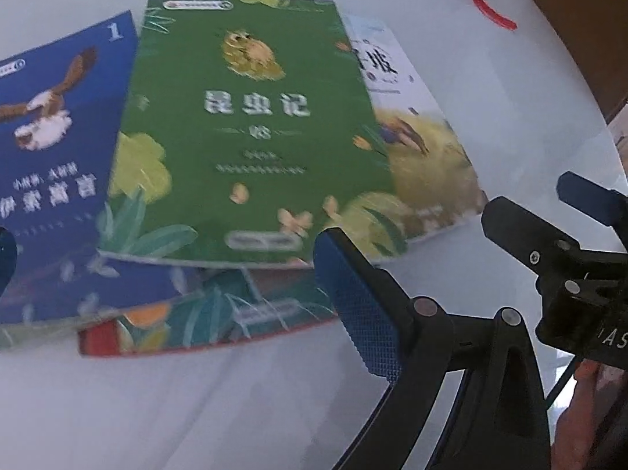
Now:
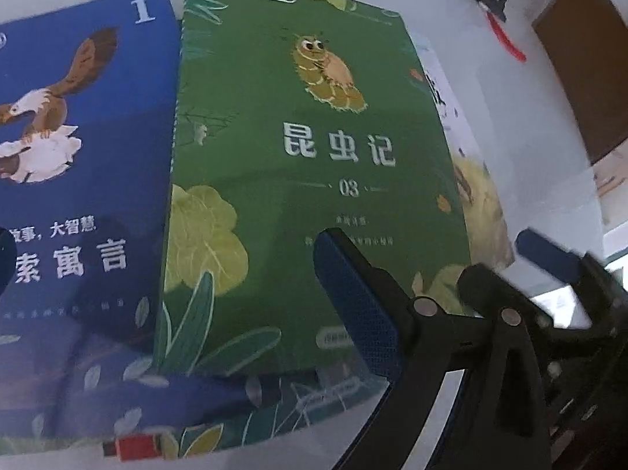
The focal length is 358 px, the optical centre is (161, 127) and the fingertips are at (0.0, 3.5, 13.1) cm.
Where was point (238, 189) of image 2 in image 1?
[167, 135]
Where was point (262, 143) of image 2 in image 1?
[188, 105]
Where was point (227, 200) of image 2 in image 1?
[158, 142]
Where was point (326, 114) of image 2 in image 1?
[244, 83]
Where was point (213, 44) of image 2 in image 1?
[160, 47]
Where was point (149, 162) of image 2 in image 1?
[112, 127]
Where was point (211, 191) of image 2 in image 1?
[147, 137]
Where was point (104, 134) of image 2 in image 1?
[86, 113]
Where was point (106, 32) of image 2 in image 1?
[90, 49]
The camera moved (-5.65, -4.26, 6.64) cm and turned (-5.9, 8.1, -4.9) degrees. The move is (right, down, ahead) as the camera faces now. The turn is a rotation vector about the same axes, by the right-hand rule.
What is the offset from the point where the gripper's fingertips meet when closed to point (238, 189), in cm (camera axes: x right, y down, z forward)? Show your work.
Match in image 1: (167, 135)
Lens distortion: small
Without the rotation = (167, 135) rotated by (5.9, -8.1, 4.9) degrees = (117, 96)
Parallax in x = 117 − 238 = -121 px
Pixels from centre = 117 − 161 = -44 px
Depth = (focal length × move right − pixels from centre × move ahead) / parallax = (358 × (-5.65) − (-44) × 6.64) / (-121) = (-2022.7 − (-292.16)) / (-121) = -1730.54 / (-121) = 14.3 cm
Right of the camera ≈ 3.2 cm
Down from the camera ≈ 2.6 cm
From the fingertips = (right, down, depth) − fingertips = (3.2, 2.6, 14.3) − (0.0, 3.5, 13.1) = (3.2, -0.9, 1.2) cm
Between the fingers? maybe
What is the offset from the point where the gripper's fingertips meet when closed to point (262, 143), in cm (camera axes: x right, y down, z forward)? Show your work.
Match in image 1: (188, 105)
Lens distortion: small
Without the rotation = (188, 105) rotated by (5.9, -8.1, 4.9) degrees = (141, 68)
Parallax in x = 141 − 262 = -121 px
Pixels from centre = 141 − 161 = -20 px
Depth = (focal length × move right − pixels from centre × move ahead) / parallax = (358 × (-5.65) − (-20) × 6.64) / (-121) = (-2022.7 − (-132.8)) / (-121) = -1889.9 / (-121) = 15.6 cm
Right of the camera = (x − centre x) × depth / focal length = (262 − 161) × 15.6 / 358 = 4.4 cm
Down from the camera = (y − centre y) × depth / focal length = (143 − 127) × 15.6 / 358 = 0.7 cm
From the fingertips = (right, down, depth) − fingertips = (4.4, 0.7, 15.6) − (0.0, 3.5, 13.1) = (4.4, -2.8, 2.5) cm
Between the fingers? no
